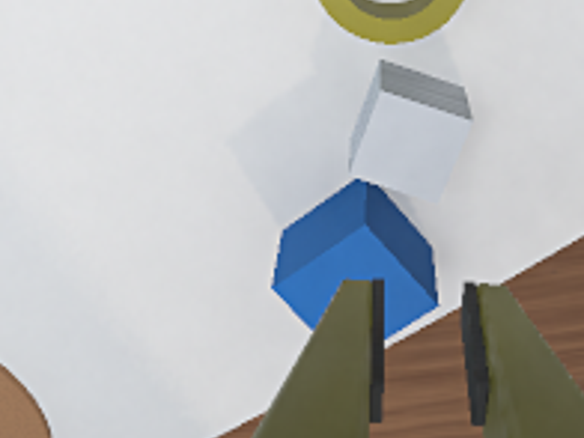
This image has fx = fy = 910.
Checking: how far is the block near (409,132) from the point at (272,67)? approximately 2.1 inches
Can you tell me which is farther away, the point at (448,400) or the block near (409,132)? the point at (448,400)
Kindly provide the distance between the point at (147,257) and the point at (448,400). approximately 5.1 inches
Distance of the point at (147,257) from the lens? approximately 13.2 inches
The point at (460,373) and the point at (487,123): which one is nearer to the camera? the point at (487,123)
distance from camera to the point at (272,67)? approximately 11.6 inches
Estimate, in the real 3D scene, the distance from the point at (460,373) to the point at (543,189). approximately 3.3 inches
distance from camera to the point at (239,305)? approximately 13.4 inches
